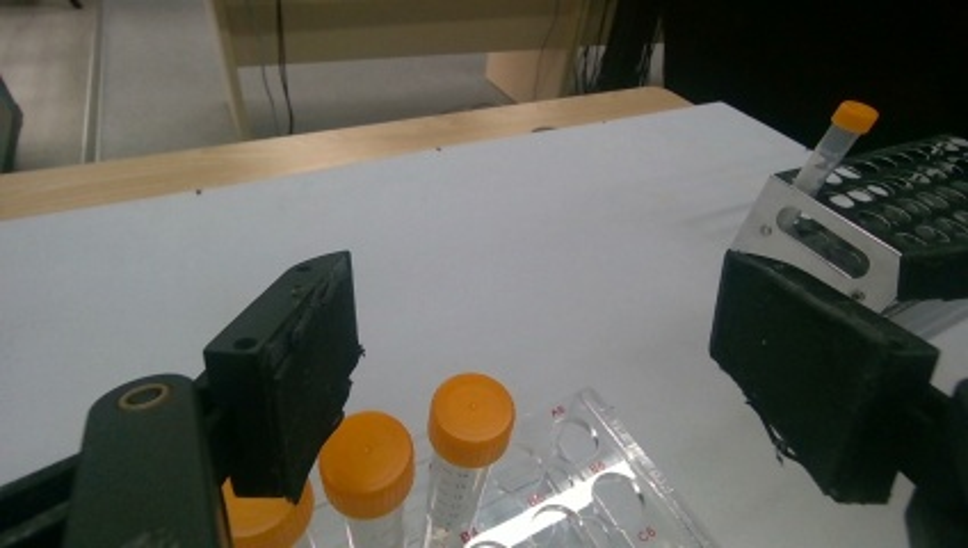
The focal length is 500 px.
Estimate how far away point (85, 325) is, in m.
0.269
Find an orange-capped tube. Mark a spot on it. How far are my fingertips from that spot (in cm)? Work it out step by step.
Where the fingertips would meet: at (527, 283), depth: about 11.2 cm
Orange-capped tube: at (368, 450), depth: about 10.9 cm
Ahead = object depth - fingertip depth = 10.9 - 11.2 = -0.3 cm
Right of the fingertips: about -3.5 cm
Down from the fingertips: about 3.7 cm
Straight-line distance = sqrt(ahead^2 + right^2 + down^2) = sqrt((-0.3)^2 + (-3.5)^2 + 3.7^2) = 5.1 cm
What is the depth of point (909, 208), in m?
0.320
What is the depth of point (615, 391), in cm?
27.8
